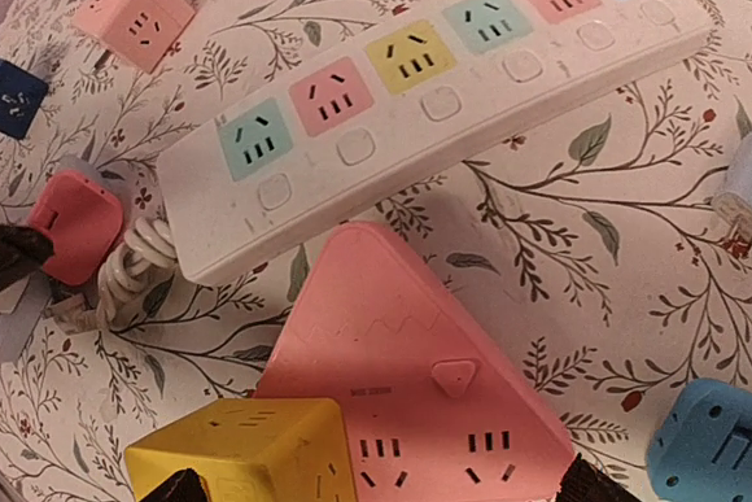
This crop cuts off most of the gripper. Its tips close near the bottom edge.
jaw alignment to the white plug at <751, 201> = right 16 cm, then up 5 cm
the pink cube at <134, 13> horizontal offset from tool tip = left 16 cm
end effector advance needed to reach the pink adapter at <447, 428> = 5 cm
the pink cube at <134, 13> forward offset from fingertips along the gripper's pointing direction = 22 cm
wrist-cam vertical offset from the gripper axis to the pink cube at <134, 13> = up 14 cm
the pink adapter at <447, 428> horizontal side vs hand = right
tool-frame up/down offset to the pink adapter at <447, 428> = down 3 cm
